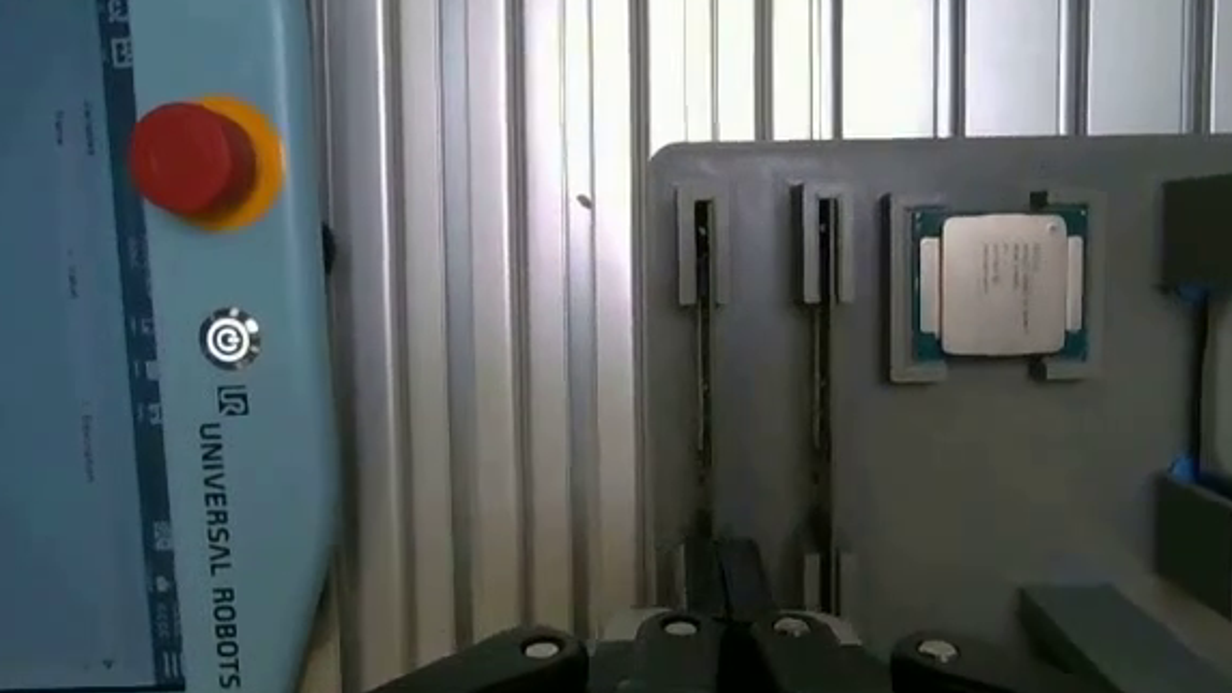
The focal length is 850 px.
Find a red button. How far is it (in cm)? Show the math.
Pixel: (190, 156)
Opposite edges: (192, 104), (192, 214)
Size in the image = 214 - 104 = 110 px
Physical size ≈ 2.8 cm
Distance from the camera = focal length × physical size / size in the image = 850 × 2.8 / 110 = 21.6 cm
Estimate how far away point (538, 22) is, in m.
0.276
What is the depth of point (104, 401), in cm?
24.8
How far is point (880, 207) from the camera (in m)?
0.266
